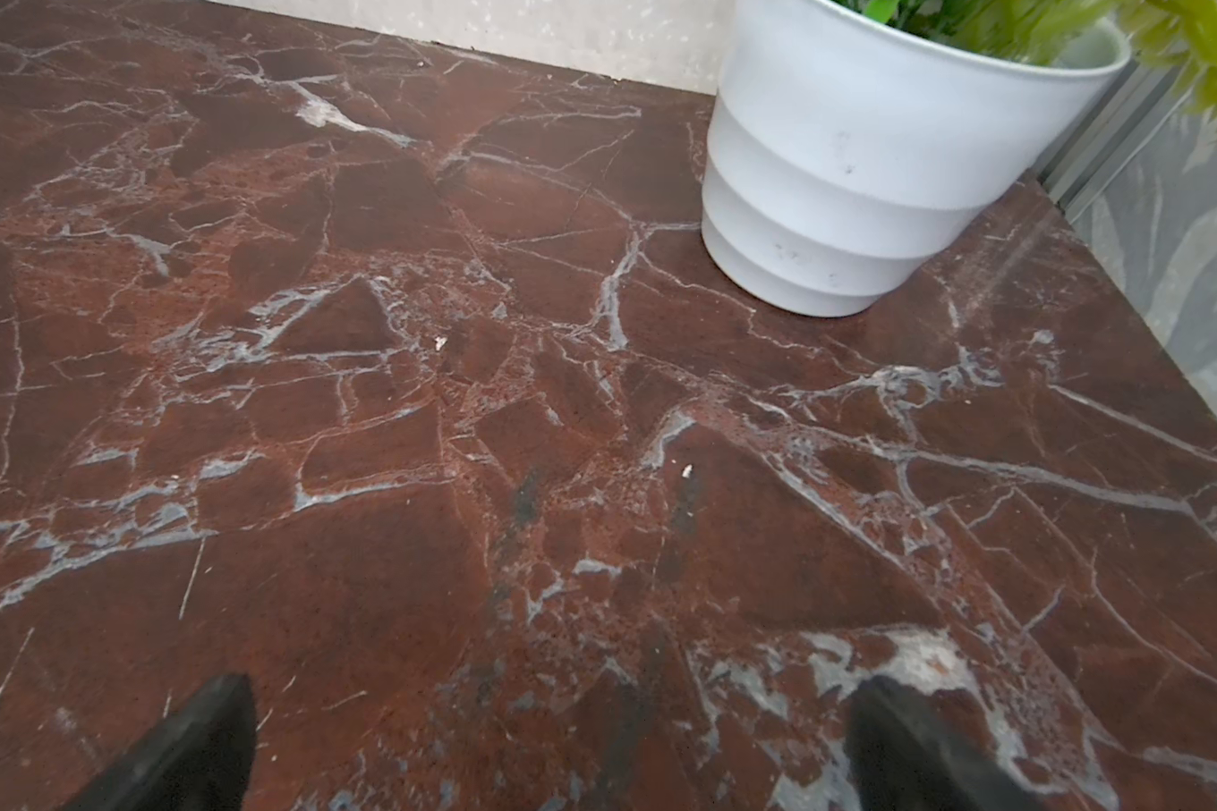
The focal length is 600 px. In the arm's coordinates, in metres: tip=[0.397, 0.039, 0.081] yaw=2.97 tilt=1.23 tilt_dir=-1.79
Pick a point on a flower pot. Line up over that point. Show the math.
Flower pot: pixel (872, 131)
Where the gripper would land: (497, 796)
Error right in the picture ≈ 0.107 m
Error up in the picture ≈ 0.155 m
Picture right, in the arm's axes = (cos(yaw), sin(yaw)) = (cos(2.97), sin(2.97)) = (-0.985, 0.171)
Picture up, in the arm's axes = (-sin(yaw), cos(yaw)) = (-0.171, -0.985)
Move = error right × picture right + error up × picture up = 0.107 × (-0.985, 0.171) + 0.155 × (-0.171, -0.985) = (-0.132, -0.134) m
Goal = tip + move = (0.397, 0.039) + (-0.132, -0.134) = (0.265, -0.095) m
Distance to move = √((-0.132)² + (-0.134)²) = 0.188 m
Lined up before moving (within 0.02 m)? 0.188 ≥ 0.02, so no
